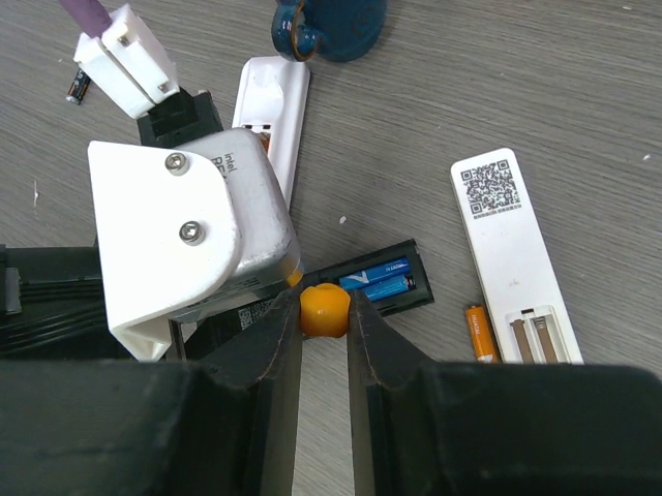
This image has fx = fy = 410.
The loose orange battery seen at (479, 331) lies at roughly 0.219 m from the camera.
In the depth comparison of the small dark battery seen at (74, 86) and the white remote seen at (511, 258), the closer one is the white remote.
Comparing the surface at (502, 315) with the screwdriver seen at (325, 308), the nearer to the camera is the screwdriver seen at (325, 308).
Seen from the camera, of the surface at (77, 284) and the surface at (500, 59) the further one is the surface at (500, 59).
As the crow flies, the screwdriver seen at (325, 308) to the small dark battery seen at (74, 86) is 0.348 m.
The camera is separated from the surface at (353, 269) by 0.244 m.
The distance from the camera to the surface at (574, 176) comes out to 0.228 m.
